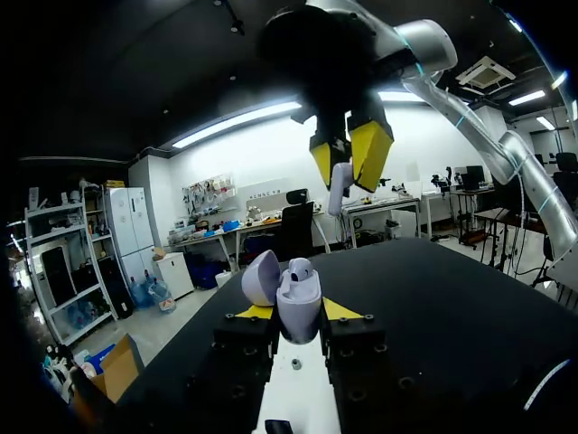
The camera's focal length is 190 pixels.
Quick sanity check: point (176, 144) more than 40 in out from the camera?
yes

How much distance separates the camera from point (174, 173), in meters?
Approximately 3.173 m.

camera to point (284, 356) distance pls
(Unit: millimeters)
I'd say 218 mm.

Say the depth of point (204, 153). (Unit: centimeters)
Somewhere near 309.1 cm.

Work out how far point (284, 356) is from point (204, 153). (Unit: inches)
It comes to 148.1 in.

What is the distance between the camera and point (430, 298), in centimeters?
It's roughly 26.9 cm from the lens.

